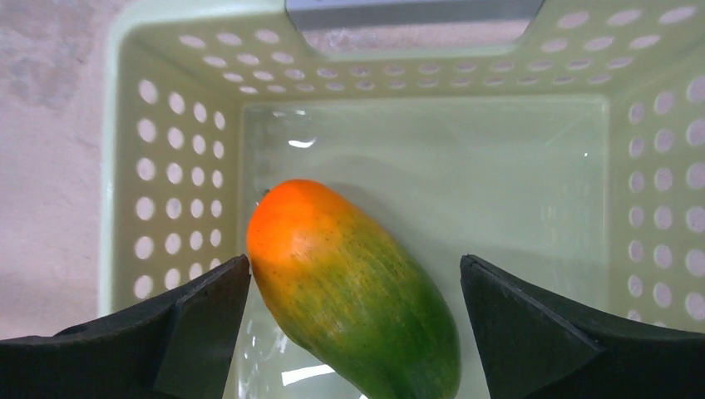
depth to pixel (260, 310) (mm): 200
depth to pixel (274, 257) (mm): 140
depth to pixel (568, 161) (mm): 175
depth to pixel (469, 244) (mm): 182
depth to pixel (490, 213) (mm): 181
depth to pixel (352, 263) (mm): 135
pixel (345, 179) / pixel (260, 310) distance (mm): 86
